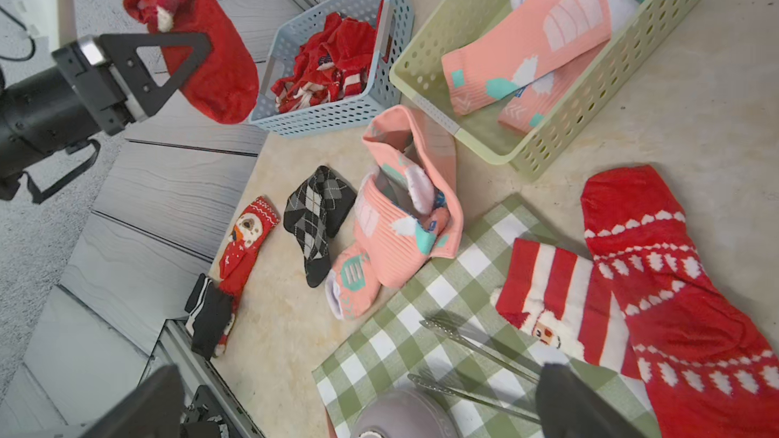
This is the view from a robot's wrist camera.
pointing at the red sock located at (733, 417): required horizontal and vertical move
Tell me briefly.

The offset is 0.231 m to the right and 0.144 m down.

Along the direction of approach, how far does the red sock located at (733, 417) lie ahead of the tips? Tell me briefly.

Approx. 0.076 m.

